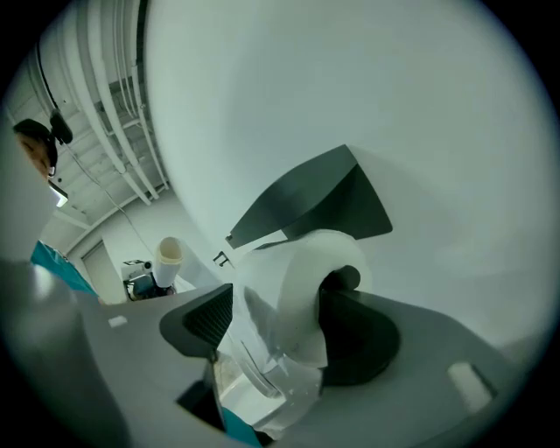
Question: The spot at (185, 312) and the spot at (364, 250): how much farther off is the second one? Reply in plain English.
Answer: Depth difference is 10.2 cm.

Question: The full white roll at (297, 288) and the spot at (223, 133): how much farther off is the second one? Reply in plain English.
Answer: Depth difference is 13.2 cm.

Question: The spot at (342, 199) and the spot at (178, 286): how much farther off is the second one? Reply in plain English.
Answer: Depth difference is 134.9 cm.

